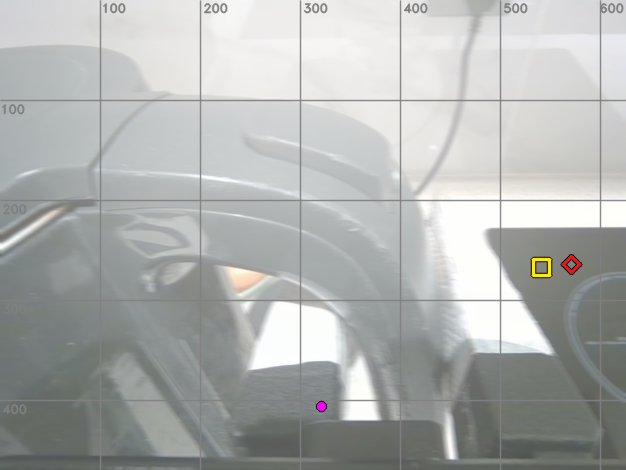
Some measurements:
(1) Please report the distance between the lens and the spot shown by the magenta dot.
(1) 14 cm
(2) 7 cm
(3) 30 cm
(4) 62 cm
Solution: (2)
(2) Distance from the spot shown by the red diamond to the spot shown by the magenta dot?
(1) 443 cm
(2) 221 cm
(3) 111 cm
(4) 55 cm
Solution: (4)
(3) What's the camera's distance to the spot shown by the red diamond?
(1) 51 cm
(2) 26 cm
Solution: (1)
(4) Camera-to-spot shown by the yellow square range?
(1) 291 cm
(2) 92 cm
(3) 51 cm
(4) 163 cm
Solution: (3)
